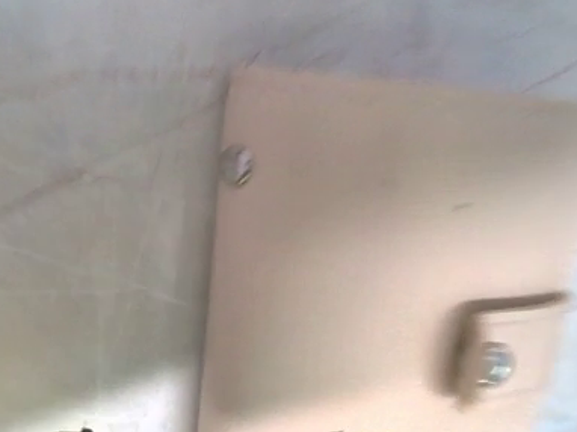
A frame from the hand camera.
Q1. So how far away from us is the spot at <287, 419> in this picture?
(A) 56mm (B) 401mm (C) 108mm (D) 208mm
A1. (C) 108mm

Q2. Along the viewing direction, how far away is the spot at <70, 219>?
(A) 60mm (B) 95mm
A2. (B) 95mm

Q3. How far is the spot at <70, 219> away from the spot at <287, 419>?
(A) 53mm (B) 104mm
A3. (A) 53mm

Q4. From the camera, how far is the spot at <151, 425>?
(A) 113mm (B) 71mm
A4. (A) 113mm

